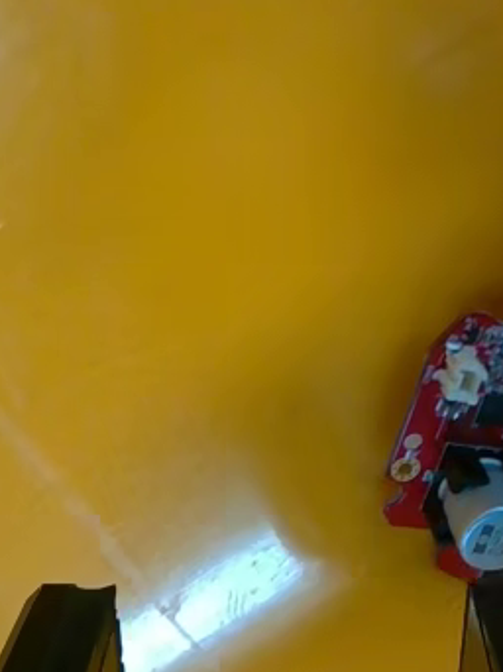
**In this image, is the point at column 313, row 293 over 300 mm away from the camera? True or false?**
false

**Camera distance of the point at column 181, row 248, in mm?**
143 mm

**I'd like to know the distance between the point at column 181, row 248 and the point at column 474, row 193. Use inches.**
2.2 in

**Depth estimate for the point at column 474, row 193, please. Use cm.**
14.5 cm

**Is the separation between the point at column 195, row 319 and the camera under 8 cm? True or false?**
false

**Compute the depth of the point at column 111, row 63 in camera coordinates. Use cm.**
13.0 cm

